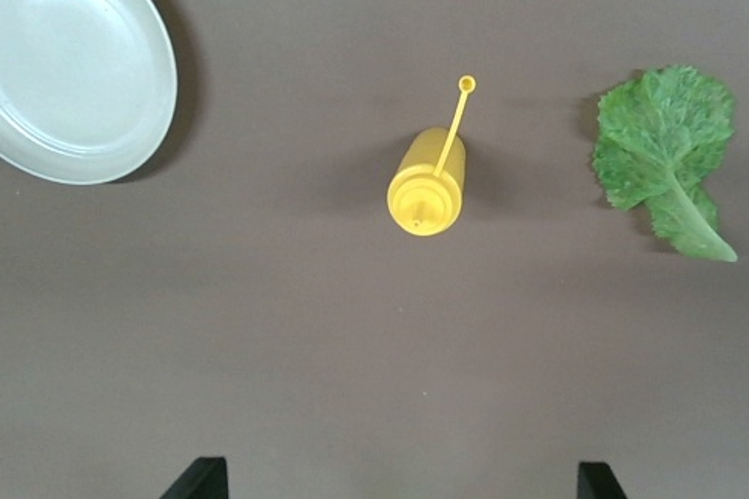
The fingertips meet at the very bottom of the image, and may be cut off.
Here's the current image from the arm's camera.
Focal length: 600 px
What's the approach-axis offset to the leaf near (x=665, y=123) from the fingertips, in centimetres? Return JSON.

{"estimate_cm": 32.5}

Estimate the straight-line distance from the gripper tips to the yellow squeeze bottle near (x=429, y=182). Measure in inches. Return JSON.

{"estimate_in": 8.9}

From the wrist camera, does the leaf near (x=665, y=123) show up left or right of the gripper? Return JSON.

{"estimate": "right"}

